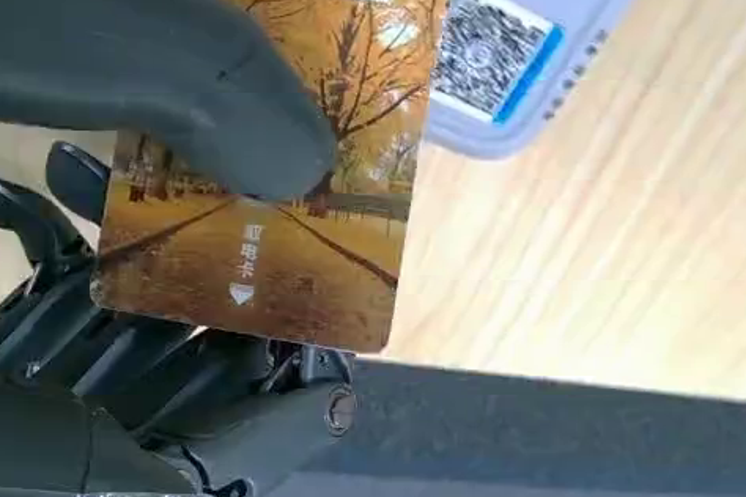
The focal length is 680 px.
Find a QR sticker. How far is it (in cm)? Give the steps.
Position in the image: (496, 35)
Edges: (460, 108), (512, 4)
Size in pixels = sqrt((512 - 460)^2 + (108 - 4)^2) = 116 px
Real size ≈ 2.1 cm
Depth = focal length * real size / size in pixels = 680 * 2.1 / 116 = 12.3 cm
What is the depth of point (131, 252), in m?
0.12
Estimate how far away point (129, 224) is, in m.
0.12
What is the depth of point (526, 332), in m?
0.22
